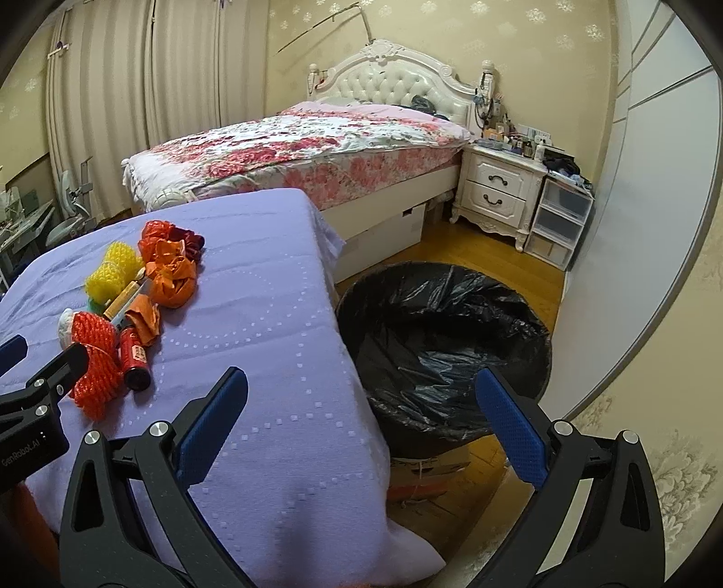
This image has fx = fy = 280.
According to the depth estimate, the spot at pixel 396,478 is 0.4 m from the camera.
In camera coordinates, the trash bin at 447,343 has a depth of 0.4 m.
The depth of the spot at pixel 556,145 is 1.4 m.
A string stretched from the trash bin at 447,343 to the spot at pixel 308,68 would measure 3.2 m.
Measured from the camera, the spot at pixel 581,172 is 1.3 m away.
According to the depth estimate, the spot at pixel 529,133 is 1.4 m from the camera.
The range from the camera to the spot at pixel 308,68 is 2.3 m.
